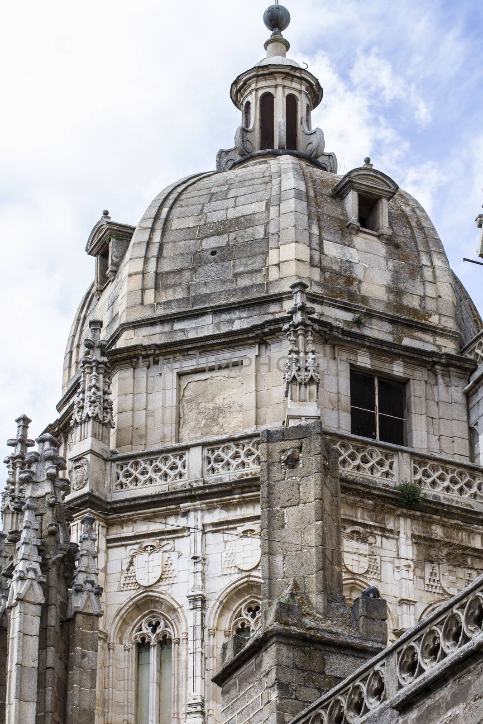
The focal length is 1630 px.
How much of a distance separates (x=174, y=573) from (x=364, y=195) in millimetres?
10899

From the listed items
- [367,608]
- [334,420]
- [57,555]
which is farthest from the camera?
[334,420]

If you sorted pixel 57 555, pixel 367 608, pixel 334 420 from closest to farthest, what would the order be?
pixel 367 608
pixel 57 555
pixel 334 420

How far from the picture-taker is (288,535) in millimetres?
24156

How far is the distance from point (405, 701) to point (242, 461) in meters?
15.9

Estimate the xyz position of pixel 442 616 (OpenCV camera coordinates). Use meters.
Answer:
(1.80, 2.29, 14.63)

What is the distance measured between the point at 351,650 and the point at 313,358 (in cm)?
1136

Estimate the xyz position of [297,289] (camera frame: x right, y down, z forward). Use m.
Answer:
(1.09, -1.42, 32.00)

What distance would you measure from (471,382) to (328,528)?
9.73m

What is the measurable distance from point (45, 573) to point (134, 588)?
3.14 metres

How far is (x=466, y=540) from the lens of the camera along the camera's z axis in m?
30.9

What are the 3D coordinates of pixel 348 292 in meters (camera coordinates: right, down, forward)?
(2.24, -1.45, 33.91)

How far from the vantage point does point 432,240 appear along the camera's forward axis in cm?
3641

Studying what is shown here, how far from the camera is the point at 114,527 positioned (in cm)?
3062

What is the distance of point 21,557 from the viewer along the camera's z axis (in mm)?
26609

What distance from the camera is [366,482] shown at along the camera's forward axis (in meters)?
30.2

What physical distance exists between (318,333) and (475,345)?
146 inches

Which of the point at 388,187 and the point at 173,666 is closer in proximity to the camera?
the point at 173,666

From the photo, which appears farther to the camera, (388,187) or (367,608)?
(388,187)

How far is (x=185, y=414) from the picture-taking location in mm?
32750

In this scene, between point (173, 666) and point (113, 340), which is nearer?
point (173, 666)

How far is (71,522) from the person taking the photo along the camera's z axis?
102 feet

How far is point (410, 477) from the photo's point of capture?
1221 inches
